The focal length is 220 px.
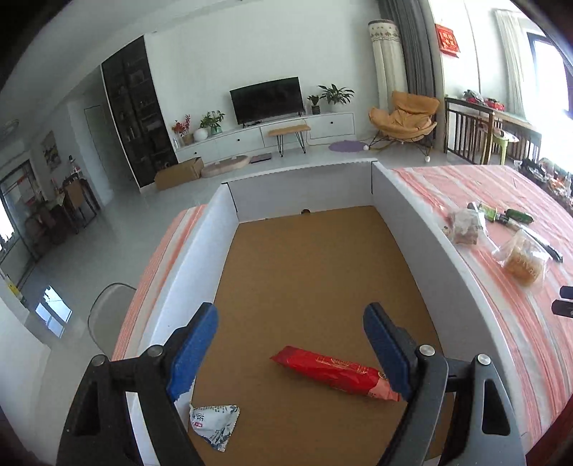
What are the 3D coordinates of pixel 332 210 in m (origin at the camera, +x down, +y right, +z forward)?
(-0.069, 0.082, 0.413)

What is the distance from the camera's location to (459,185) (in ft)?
1.443

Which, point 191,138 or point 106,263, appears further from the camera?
point 191,138

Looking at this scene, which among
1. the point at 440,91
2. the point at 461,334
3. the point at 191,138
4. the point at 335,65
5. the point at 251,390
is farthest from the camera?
the point at 191,138

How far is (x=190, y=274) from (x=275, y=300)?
0.112 meters

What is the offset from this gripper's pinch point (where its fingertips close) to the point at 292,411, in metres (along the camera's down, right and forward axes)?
(0.124, 0.003, 0.040)

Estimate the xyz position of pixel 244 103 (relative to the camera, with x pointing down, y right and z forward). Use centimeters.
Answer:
(-178.8, -55.6, 231.6)

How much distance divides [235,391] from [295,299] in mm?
136

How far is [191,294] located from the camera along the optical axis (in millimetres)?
241

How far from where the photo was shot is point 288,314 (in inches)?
10.22

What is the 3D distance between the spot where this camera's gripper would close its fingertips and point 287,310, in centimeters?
14.1

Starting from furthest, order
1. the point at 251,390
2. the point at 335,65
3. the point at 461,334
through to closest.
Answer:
1. the point at 335,65
2. the point at 251,390
3. the point at 461,334

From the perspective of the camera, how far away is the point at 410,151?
78.10 inches

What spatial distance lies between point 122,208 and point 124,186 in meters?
1.031

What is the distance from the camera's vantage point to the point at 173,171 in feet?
7.748

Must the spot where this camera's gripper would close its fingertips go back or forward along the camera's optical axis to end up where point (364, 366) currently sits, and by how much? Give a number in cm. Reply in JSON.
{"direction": "forward", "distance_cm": 4.7}

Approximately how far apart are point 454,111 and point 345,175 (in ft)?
7.934

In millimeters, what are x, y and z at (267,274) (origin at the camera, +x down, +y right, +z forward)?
(40, -31, 315)

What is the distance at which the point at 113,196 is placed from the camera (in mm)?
3085

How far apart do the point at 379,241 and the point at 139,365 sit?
33.8 cm

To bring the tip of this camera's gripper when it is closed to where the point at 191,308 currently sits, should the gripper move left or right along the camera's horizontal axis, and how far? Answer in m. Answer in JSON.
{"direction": "left", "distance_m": 0.115}

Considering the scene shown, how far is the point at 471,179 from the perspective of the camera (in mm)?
455

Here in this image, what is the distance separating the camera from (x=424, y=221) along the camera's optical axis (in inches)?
8.75

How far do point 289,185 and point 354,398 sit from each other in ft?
1.113

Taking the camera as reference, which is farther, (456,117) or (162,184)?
(162,184)

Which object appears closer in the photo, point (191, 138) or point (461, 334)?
point (461, 334)

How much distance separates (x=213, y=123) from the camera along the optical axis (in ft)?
7.971
